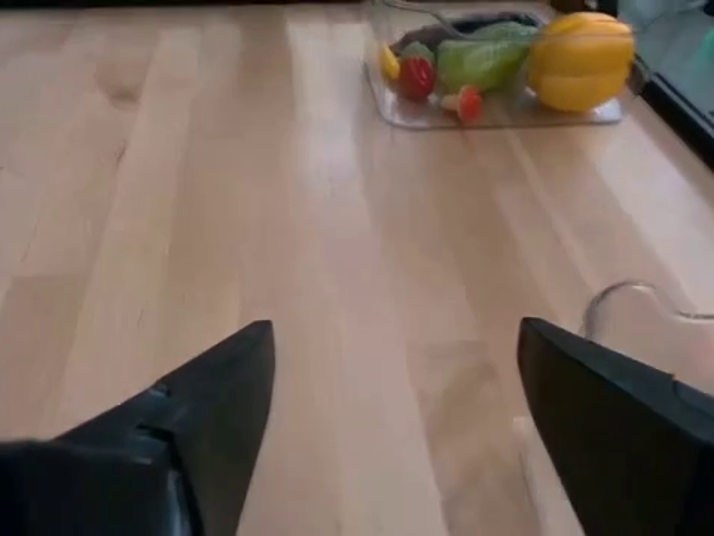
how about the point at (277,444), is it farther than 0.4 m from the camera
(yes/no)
No
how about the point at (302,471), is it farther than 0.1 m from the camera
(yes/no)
Yes
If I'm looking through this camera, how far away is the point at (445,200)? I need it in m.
0.364 m
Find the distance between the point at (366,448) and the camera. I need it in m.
0.239 m
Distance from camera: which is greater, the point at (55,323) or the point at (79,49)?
The point at (79,49)
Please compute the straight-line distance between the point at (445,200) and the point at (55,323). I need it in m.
0.271 m
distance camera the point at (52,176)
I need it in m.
0.360 m
